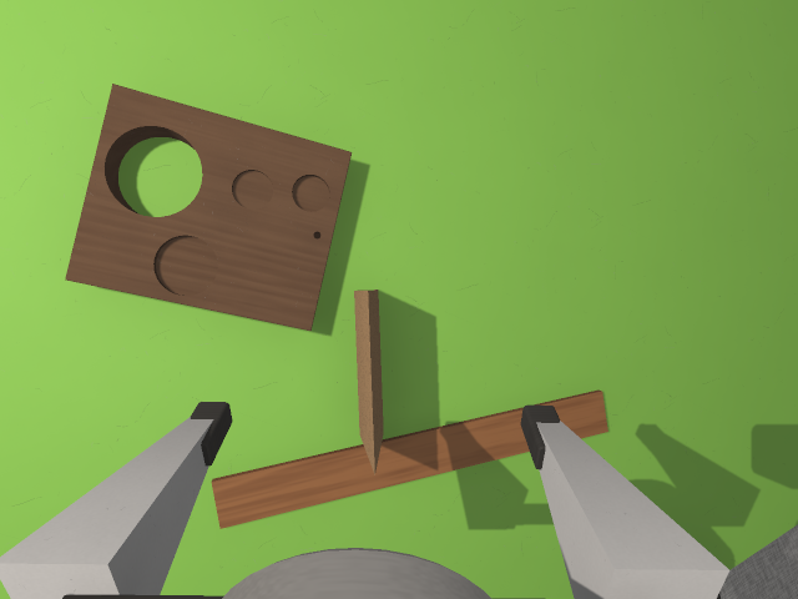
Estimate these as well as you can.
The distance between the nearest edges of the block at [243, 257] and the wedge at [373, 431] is 0.9 in.
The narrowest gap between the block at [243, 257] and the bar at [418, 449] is 3.4 in.
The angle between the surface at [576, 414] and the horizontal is 0°.
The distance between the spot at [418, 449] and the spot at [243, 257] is 6.9 in.
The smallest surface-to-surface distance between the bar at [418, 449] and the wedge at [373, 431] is 0.2 in.
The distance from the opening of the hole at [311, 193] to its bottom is 0.2 in.
